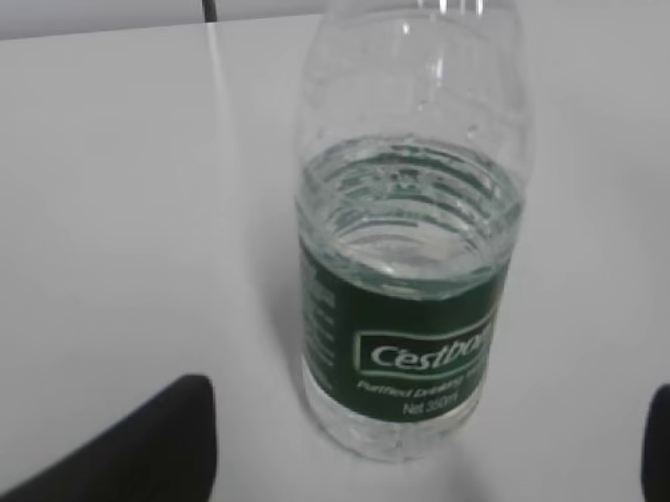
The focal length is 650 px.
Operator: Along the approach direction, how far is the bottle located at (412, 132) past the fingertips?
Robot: 25.3 centimeters more.
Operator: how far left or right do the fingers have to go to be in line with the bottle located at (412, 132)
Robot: Just about 1.1 centimeters left.
